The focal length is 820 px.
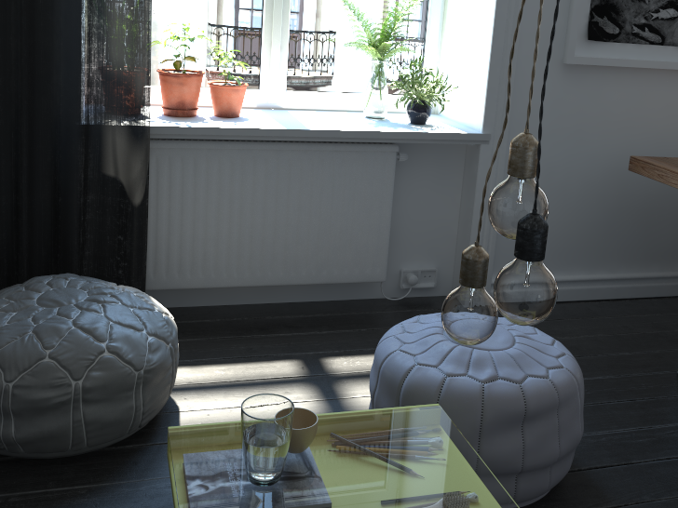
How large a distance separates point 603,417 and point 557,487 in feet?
1.59

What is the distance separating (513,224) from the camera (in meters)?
0.98

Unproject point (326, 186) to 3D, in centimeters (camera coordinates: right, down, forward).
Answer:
(-5, -27, 329)

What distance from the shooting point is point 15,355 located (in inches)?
86.5

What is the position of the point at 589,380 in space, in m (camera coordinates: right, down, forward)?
(0.90, 0.45, 2.99)

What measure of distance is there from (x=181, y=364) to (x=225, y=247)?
0.55 meters

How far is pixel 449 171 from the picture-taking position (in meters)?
3.52

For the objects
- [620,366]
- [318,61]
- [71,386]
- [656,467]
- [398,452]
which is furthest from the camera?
[398,452]

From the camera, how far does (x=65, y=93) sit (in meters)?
2.75

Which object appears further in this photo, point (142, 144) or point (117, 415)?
point (142, 144)

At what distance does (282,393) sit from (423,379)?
2.39 feet

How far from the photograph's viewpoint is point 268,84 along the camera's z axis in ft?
11.7

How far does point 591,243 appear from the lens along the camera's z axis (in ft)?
12.1

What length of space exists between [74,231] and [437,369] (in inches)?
56.3

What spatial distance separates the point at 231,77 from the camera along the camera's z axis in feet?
10.6

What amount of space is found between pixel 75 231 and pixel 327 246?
1.00 meters

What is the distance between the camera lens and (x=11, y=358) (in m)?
2.19

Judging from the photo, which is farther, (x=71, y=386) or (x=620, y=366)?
(x=620, y=366)

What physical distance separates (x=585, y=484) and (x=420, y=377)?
0.61 m

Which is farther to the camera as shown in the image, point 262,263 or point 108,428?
point 262,263

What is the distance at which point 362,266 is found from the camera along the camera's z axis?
3.45 m

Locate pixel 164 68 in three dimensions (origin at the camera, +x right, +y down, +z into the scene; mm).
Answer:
(-700, -744, 3253)

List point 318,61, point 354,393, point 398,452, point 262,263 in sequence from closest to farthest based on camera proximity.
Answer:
point 354,393, point 262,263, point 318,61, point 398,452
